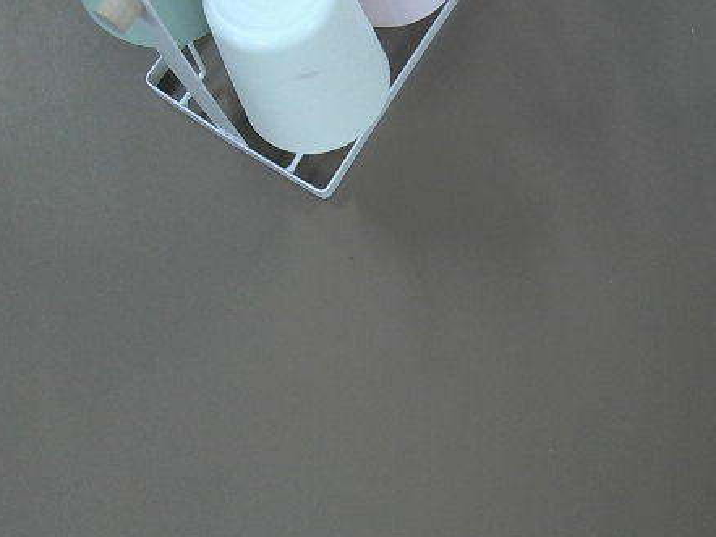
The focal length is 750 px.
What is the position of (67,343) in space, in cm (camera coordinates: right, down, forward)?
(-17.4, 4.5, 46.2)

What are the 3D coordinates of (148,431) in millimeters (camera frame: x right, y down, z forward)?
(-123, 96, 448)

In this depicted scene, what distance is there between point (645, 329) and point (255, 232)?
0.24 m

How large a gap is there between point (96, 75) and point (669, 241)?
1.205ft

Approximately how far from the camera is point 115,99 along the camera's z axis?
0.48 metres

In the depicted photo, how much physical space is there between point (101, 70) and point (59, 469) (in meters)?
0.25

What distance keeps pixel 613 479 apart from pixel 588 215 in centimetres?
15.5

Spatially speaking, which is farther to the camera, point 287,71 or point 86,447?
point 86,447

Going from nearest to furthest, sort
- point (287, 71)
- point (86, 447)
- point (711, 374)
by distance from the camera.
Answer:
point (287, 71) < point (711, 374) < point (86, 447)

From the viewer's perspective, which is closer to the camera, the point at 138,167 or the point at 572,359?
the point at 572,359

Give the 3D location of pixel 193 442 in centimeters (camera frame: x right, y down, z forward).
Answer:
(-9.6, 10.2, 44.5)

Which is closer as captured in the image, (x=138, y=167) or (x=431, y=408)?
(x=431, y=408)

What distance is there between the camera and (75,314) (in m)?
0.46

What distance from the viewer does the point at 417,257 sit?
1.479ft

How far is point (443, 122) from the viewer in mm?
463

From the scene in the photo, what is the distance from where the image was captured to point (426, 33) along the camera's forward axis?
470 millimetres

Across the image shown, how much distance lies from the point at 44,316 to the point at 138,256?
6.7 cm

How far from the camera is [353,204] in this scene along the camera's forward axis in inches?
18.10

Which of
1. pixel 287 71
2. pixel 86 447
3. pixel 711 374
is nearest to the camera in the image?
pixel 287 71

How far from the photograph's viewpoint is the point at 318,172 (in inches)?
18.29

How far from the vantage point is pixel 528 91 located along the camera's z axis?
46.1 cm

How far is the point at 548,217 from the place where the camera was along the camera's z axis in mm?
447

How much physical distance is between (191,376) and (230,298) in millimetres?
51
